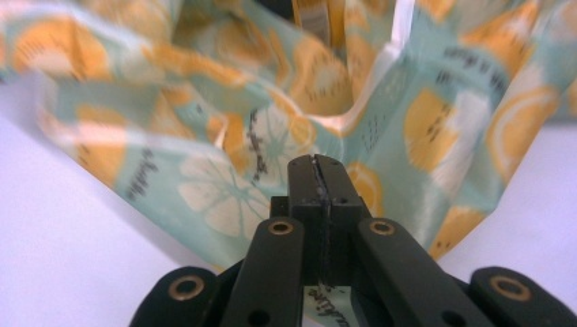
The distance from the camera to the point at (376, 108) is 147 mm.
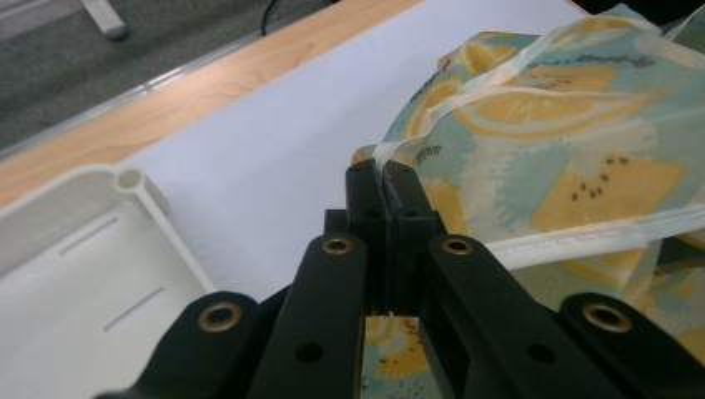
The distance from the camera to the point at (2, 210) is 181 mm.
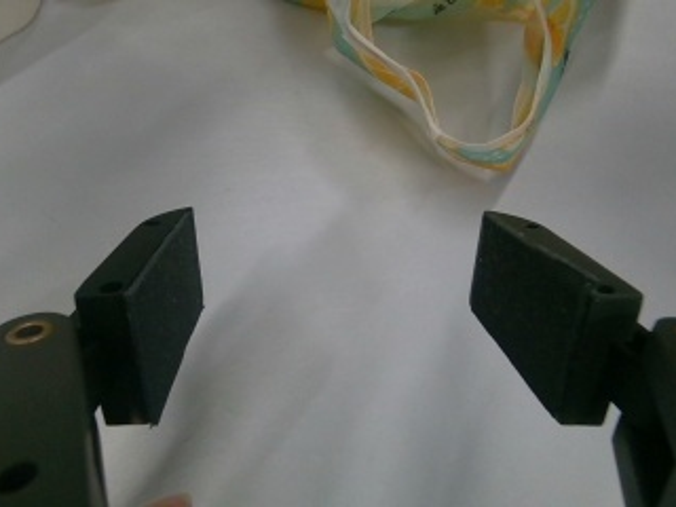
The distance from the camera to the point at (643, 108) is 234 mm.
